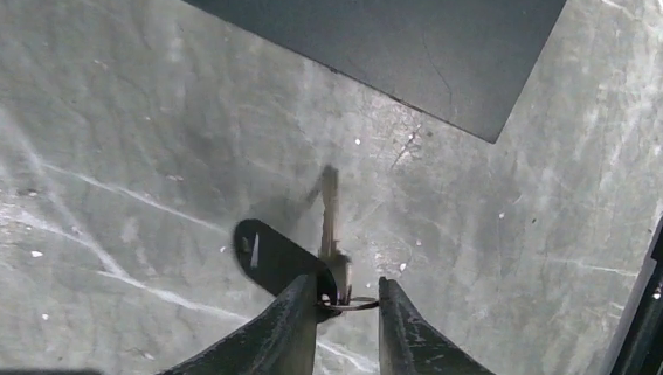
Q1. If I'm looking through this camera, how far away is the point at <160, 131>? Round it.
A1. 16 cm

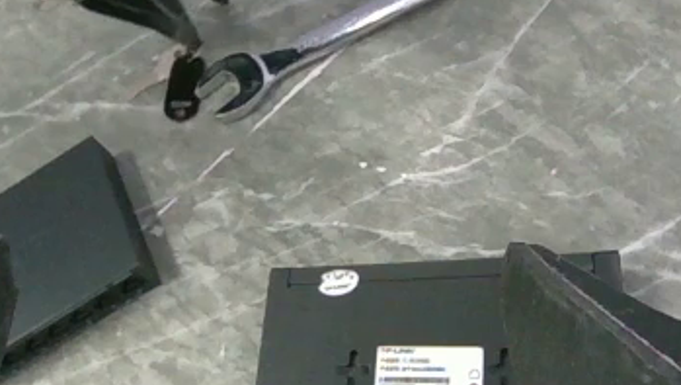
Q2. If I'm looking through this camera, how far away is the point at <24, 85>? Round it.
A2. 57 cm

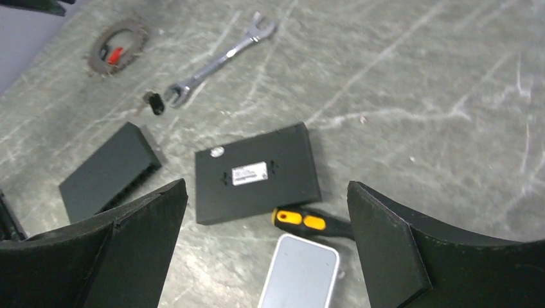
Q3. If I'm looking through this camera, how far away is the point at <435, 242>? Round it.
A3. 7 cm

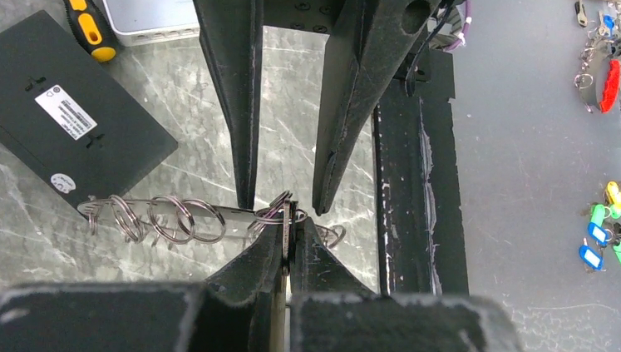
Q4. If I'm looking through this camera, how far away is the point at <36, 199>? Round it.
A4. 30 cm

